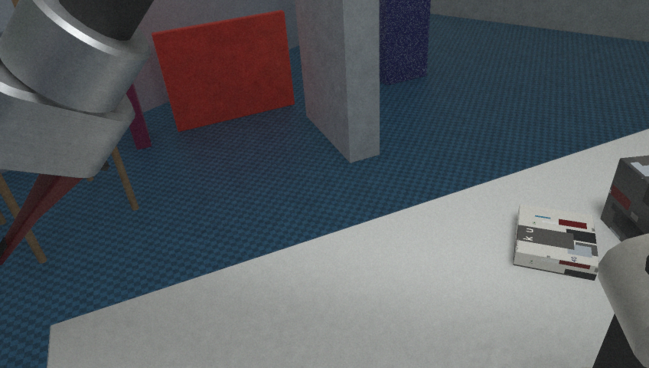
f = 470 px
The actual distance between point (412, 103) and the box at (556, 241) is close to 211.3 centimeters.
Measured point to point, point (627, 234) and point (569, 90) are 233.3 centimeters apart.
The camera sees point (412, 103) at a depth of 258.4 centimeters.
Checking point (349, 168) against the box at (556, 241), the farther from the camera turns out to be point (349, 168).
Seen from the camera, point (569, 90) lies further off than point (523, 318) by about 210.5 centimeters.
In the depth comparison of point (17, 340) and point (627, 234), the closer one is point (627, 234).
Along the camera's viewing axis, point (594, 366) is 35.4 centimeters out.
